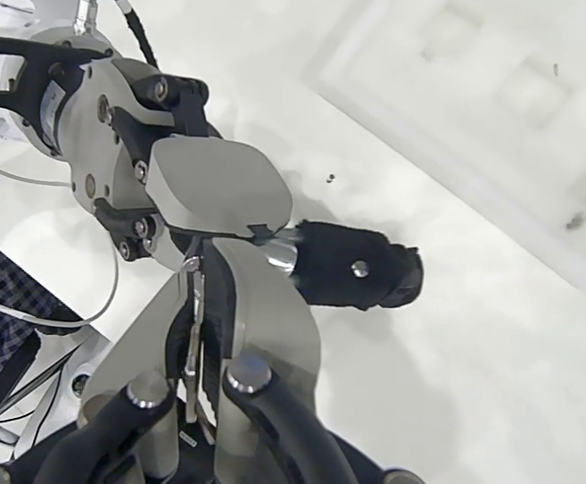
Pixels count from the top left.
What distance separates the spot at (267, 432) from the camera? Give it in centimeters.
8 cm
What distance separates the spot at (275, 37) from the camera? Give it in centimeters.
47 cm
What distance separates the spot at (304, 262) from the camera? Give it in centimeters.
16 cm
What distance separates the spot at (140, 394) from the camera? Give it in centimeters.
8 cm
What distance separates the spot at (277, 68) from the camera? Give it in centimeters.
47 cm
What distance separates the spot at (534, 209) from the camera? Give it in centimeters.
41 cm
